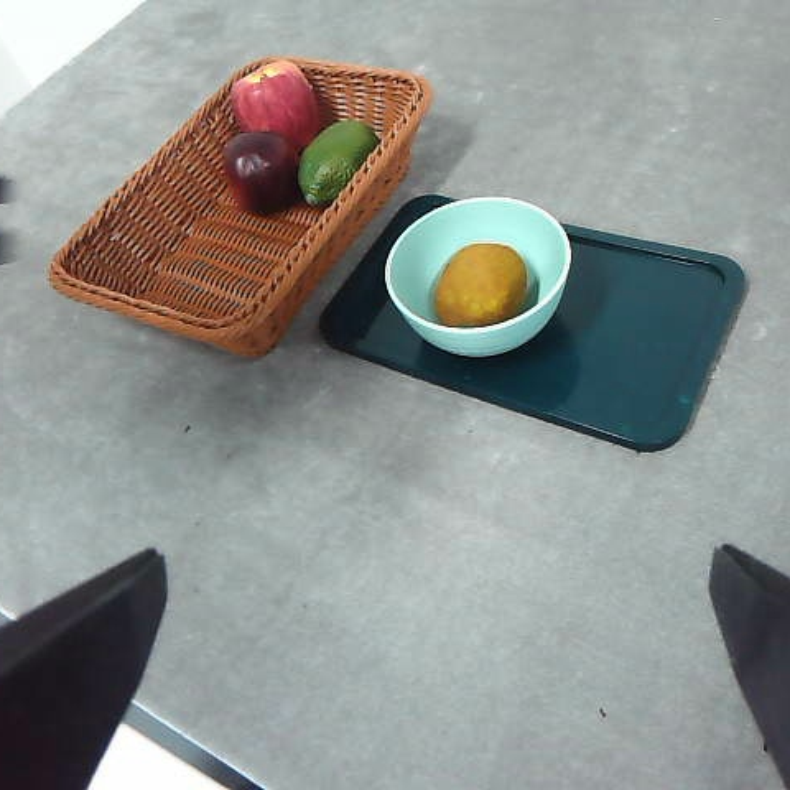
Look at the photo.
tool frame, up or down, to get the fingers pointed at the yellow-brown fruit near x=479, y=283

Down

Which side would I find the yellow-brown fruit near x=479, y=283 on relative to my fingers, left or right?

Right

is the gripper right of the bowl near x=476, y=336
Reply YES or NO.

NO

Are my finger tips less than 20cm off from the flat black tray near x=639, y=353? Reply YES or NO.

NO

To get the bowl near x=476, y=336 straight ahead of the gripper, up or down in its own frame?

Down

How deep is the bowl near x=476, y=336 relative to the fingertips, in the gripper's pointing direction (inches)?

About 12.7in

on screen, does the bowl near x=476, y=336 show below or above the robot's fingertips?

Above

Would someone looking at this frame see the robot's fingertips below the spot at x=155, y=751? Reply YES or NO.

NO

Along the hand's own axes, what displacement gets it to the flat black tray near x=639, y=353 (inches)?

5.1in right, 3.0in down, 13.8in forward

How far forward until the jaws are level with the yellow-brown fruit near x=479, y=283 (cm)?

About 36.0cm

